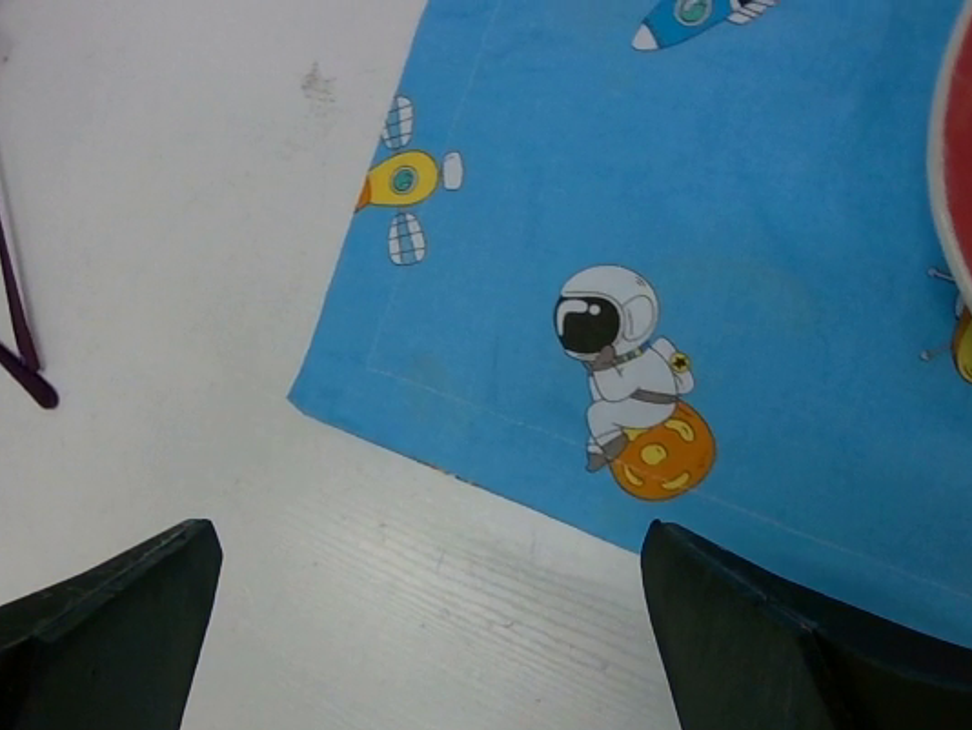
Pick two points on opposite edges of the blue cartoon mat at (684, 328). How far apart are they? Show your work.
Physical size: about 22.2 cm
Endpoints: (315, 328), (961, 328)
Size in the image = 961 - 315 = 646 px
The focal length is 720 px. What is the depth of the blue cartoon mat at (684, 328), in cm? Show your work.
Depth = focal length * physical size / size in the image = 720 * 22.2 / 646 = 24.7 cm
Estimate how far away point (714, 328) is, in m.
0.238
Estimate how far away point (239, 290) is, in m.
0.311
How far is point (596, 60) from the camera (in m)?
0.253
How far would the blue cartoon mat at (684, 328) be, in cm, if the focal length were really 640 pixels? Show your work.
Depth = focal length * physical size / size in the image = 640 * 22.2 / 646 = 22.0 cm
